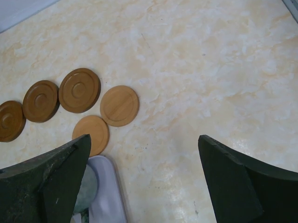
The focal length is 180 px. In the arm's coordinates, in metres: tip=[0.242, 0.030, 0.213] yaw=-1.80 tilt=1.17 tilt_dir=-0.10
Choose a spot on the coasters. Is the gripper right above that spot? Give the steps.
Coasters: at (119, 105)
Going straight down, the gripper lands at: (179, 152)
Offset right in the image ≈ -0.119 m
Offset up in the image ≈ 0.101 m
Image right, in the arm's axes = (cos(yaw), sin(yaw)) = (cos(-1.80), sin(-1.80)) = (-0.227, -0.974)
Image up, in the arm's axes = (-sin(yaw), cos(yaw)) = (0.974, -0.227)
Move = offset right × image right + offset up × image up = -0.119 × (-0.227, -0.974) + 0.101 × (0.974, -0.227) = (0.125, 0.093) m
Goal = tip + move = (0.242, 0.030) + (0.125, 0.093) = (0.367, 0.123) m
Length of the move = √(0.125² + 0.093²) = 0.156 m
Lined up (within 0.02 m)? 0.156 ≥ 0.02, so no
